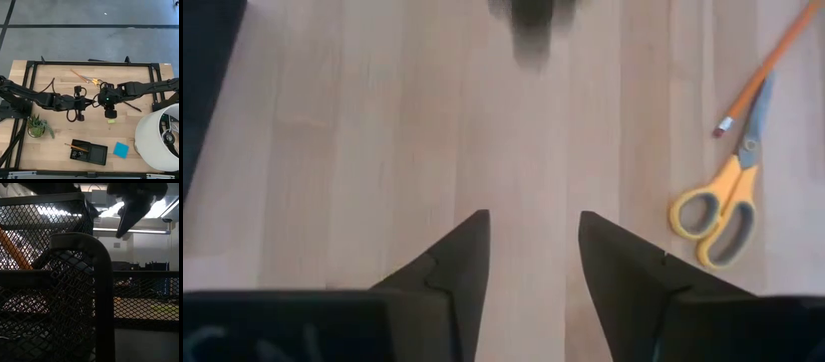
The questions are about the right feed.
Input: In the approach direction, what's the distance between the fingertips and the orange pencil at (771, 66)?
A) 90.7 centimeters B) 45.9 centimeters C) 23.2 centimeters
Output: C)
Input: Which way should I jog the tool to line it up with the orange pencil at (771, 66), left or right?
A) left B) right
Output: B)
